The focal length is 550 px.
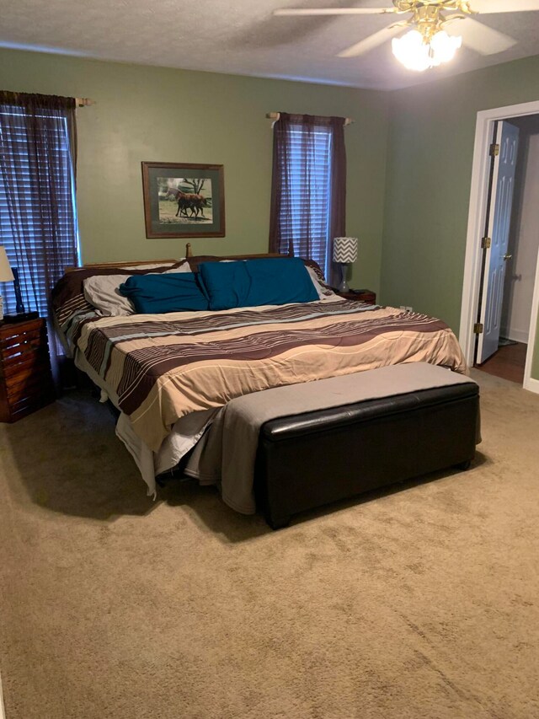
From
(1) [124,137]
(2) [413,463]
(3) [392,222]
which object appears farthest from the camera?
(3) [392,222]

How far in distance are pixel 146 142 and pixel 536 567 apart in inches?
153

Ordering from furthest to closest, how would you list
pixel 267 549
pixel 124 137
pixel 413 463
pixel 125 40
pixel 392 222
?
1. pixel 392 222
2. pixel 124 137
3. pixel 125 40
4. pixel 413 463
5. pixel 267 549

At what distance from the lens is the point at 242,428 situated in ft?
8.01

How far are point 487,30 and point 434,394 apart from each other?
2.31 metres

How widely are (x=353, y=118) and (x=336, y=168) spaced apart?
52 cm

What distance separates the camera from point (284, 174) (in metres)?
4.80

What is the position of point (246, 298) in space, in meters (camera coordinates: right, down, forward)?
(-0.17, -0.44, 4.02)

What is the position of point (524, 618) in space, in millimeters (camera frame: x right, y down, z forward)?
(891, 904, 1918)

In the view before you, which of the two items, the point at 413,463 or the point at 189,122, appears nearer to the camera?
the point at 413,463

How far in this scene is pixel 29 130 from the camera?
386cm

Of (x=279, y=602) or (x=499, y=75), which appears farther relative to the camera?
(x=499, y=75)

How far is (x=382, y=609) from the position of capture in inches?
77.5

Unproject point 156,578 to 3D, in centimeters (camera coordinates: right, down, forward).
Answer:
(-44, 86, 215)

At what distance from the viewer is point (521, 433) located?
3.44 meters

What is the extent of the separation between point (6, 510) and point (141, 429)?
0.78 metres

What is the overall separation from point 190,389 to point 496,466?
175cm

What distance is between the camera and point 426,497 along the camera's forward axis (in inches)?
107

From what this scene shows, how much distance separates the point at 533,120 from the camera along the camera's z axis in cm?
510

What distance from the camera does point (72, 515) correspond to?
8.53 feet

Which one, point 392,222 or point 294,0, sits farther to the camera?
point 392,222

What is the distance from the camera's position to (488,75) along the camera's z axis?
4211 millimetres

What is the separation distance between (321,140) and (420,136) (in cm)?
90
